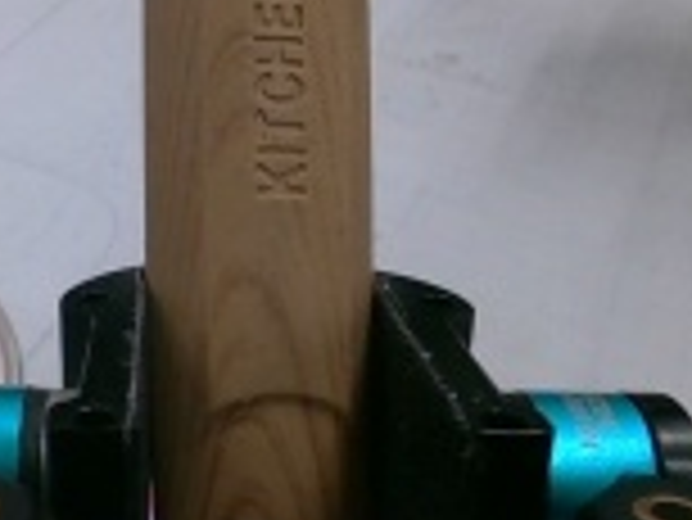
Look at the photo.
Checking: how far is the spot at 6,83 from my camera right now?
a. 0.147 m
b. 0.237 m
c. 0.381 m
c

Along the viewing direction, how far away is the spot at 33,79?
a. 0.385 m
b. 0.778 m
a

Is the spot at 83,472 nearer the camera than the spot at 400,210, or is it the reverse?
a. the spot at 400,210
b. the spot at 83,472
b

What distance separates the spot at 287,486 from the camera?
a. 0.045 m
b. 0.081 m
b

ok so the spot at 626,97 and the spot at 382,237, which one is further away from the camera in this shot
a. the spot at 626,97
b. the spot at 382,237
a

